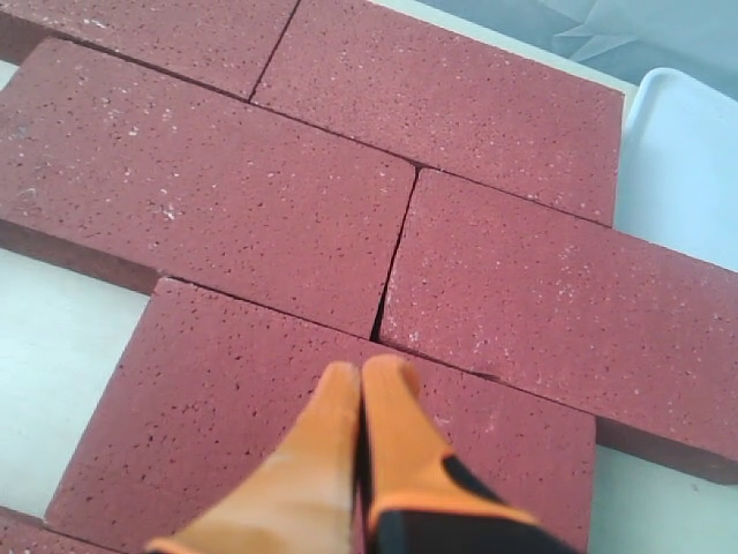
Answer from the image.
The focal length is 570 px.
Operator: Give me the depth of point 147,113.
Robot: around 32.8 cm
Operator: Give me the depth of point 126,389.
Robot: around 26.2 cm
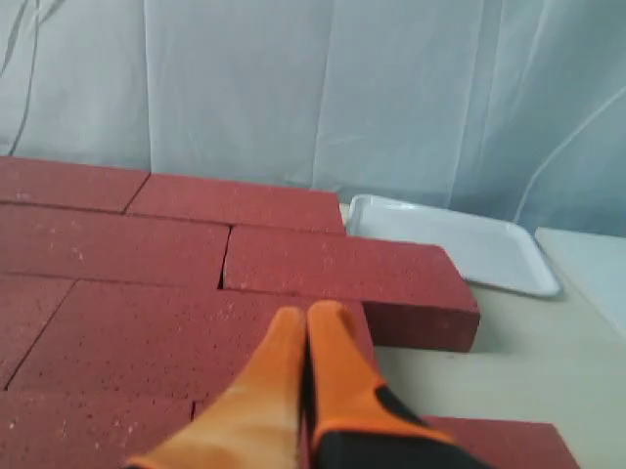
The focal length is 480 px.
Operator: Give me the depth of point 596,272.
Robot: around 60.7 cm
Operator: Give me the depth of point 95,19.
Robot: around 64.2 cm
